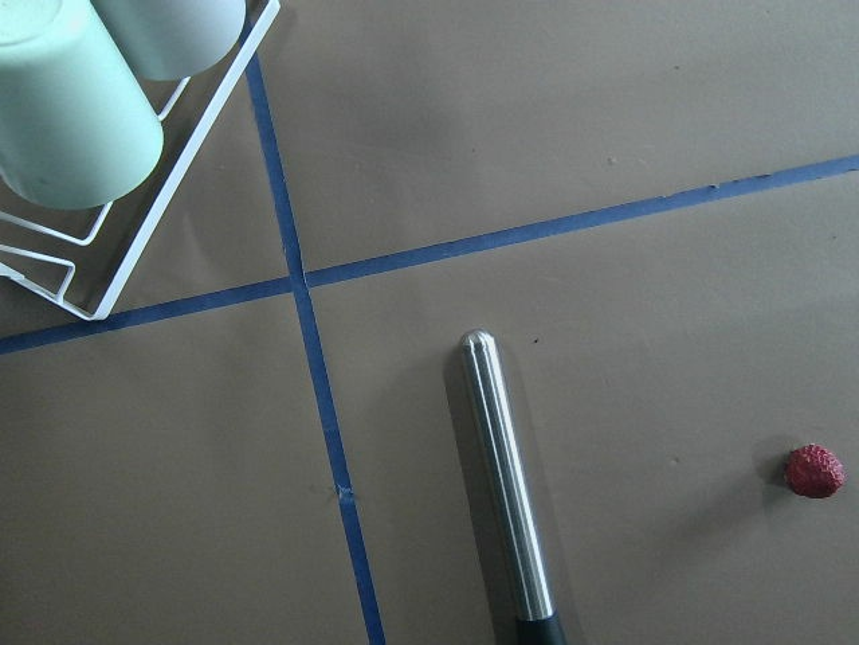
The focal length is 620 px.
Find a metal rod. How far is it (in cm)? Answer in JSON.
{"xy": [485, 372], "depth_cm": 37.3}
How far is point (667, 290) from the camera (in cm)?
38.9
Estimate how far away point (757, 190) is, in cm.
39.0
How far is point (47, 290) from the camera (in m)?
0.377
